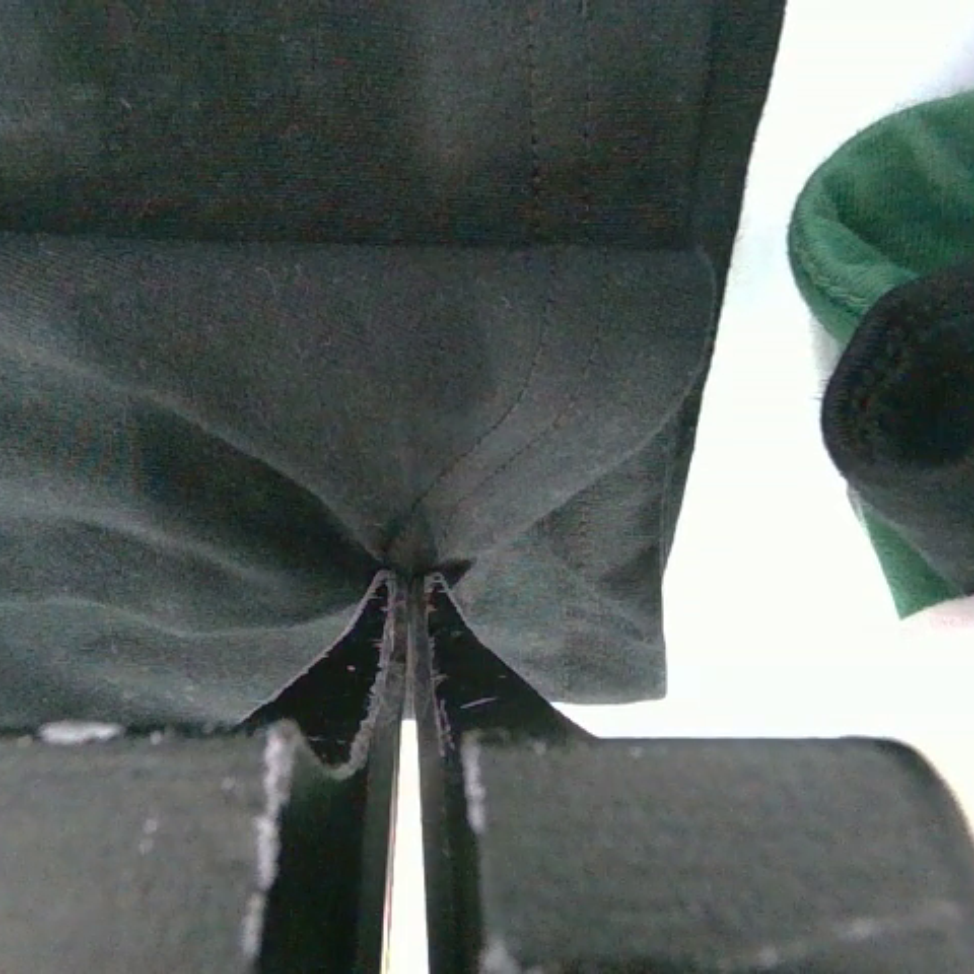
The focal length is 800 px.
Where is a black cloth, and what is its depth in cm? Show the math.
Location: (942, 390)
Opposite edges: (939, 272), (939, 573)
Apparent span = 573 - 272 = 301 px
Actual span ≈ 3.1 cm
Distance = focal length · actual span / apparent span = 800 · 3.1 / 301 = 8.2 cm
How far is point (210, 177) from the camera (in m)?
0.099
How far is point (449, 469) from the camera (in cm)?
12.2
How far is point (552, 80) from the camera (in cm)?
9.4
